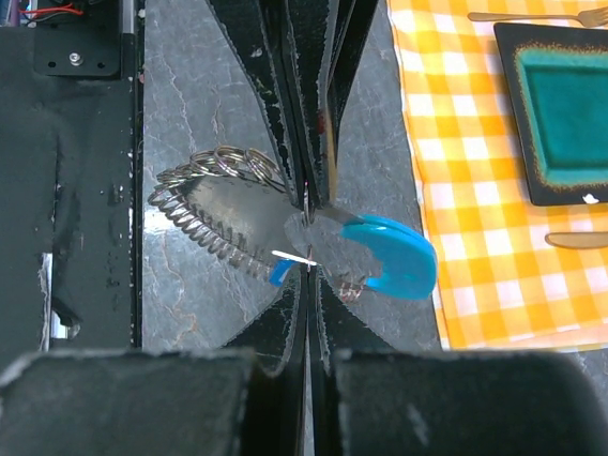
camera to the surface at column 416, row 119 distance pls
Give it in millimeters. 421 millimeters from the camera.
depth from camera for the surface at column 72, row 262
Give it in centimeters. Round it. 34 centimeters.
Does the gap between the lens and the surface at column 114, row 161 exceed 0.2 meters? yes
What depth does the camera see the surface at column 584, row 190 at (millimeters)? The surface at column 584, row 190 sits about 417 millimeters away.
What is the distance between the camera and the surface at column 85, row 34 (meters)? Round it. That's 0.38 meters.
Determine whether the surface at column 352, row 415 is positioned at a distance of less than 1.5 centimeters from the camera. no
